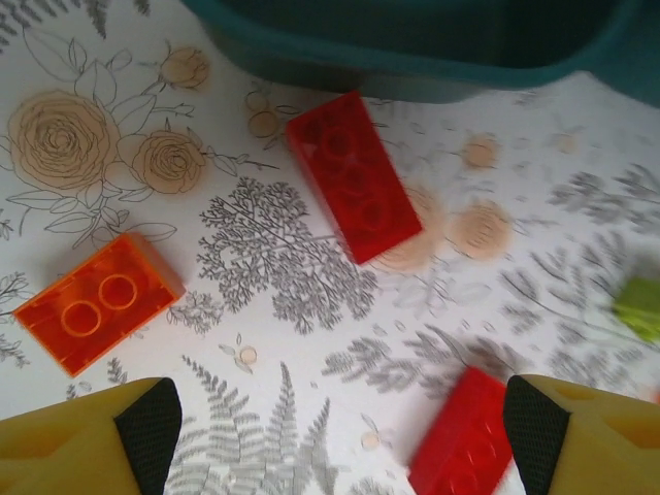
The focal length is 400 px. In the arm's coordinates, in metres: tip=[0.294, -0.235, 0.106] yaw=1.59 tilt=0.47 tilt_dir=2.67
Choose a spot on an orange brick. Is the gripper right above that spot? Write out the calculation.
Orange brick: pixel (96, 301)
Going straight down, the gripper lands at: (293, 316)
Error right in the image ≈ -0.075 m
Error up in the image ≈ 0.014 m
Image right, in the arm's axes = (cos(yaw), sin(yaw)) = (cos(1.59), sin(1.59)) = (-0.019, 1.000)
Image up, in the arm's axes = (-sin(yaw), cos(yaw)) = (-1.000, -0.019)
Move = error right × image right + error up × image up = -0.075 × (-0.019, 1.000) + 0.014 × (-1.000, -0.019) = (-0.013, -0.075) m
Goal = tip + move = (0.294, -0.235) + (-0.013, -0.075) = (0.281, -0.310) m
Length of the move = √((-0.013)² + (-0.075)²) = 0.076 m
Lined up (within 0.02 m)? 0.076 ≥ 0.02, so no
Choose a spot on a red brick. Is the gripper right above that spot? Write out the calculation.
Red brick: pixel (353, 175)
Going straight down, the gripper lands at: (293, 316)
Error right in the image ≈ 0.023 m
Error up in the image ≈ 0.061 m
Image right, in the arm's axes = (cos(yaw), sin(yaw)) = (cos(1.59), sin(1.59)) = (-0.019, 1.000)
Image up, in the arm's axes = (-sin(yaw), cos(yaw)) = (-1.000, -0.019)
Move = error right × image right + error up × image up = 0.023 × (-0.019, 1.000) + 0.061 × (-1.000, -0.019) = (-0.061, 0.022) m
Goal = tip + move = (0.294, -0.235) + (-0.061, 0.022) = (0.233, -0.213) m
Length of the move = √((-0.061)² + 0.022²) = 0.065 m
Lined up (within 0.02 m)? 0.065 ≥ 0.02, so no
